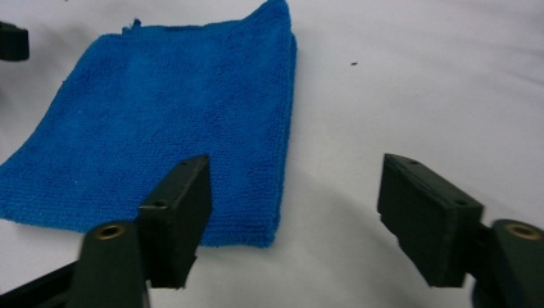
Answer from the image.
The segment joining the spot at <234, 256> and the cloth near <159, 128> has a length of 8.6 cm.
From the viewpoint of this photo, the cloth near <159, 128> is 16.3 cm away.
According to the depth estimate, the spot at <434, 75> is 15.9 cm from the camera.
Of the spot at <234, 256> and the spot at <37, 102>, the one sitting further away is the spot at <37, 102>.
